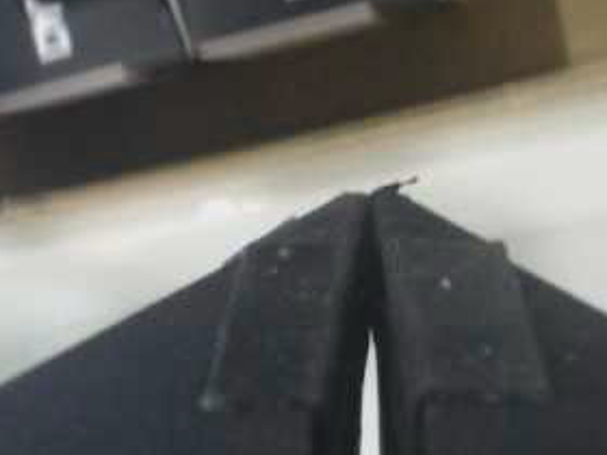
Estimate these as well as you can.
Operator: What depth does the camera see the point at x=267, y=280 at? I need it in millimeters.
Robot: 121mm.
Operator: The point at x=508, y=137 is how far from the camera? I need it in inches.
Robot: 10.5in.
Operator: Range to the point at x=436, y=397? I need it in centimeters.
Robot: 10.0cm.
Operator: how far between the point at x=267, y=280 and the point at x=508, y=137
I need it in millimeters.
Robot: 154mm.
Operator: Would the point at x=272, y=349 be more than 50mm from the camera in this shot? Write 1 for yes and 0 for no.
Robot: 1
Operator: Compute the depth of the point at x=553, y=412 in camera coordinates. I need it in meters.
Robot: 0.093m.
